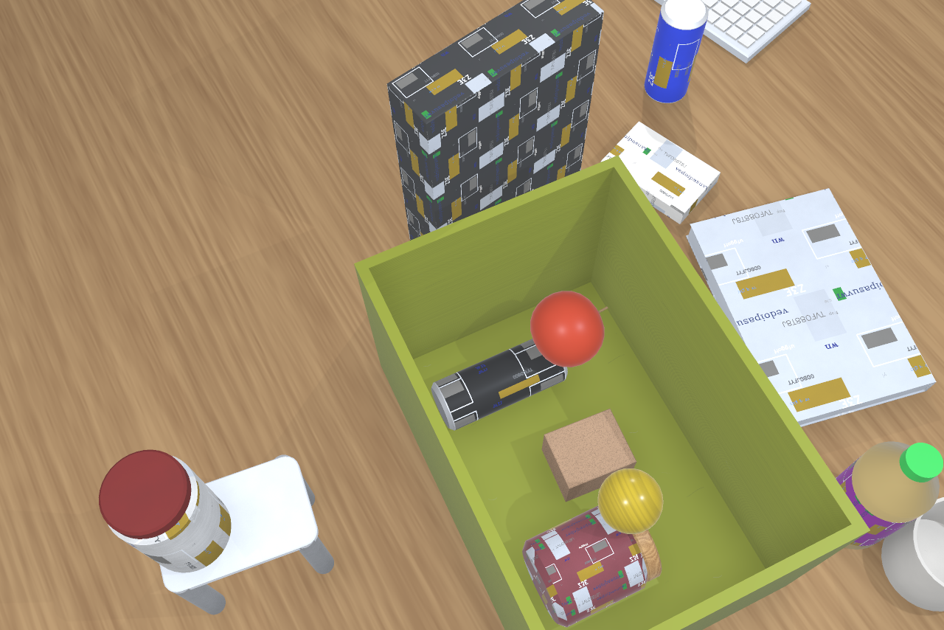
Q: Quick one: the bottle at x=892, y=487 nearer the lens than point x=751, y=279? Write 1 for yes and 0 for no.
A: 1
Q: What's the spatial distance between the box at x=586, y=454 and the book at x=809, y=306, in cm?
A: About 30.3 centimetres.
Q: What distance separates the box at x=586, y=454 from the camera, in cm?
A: About 89.5 centimetres.
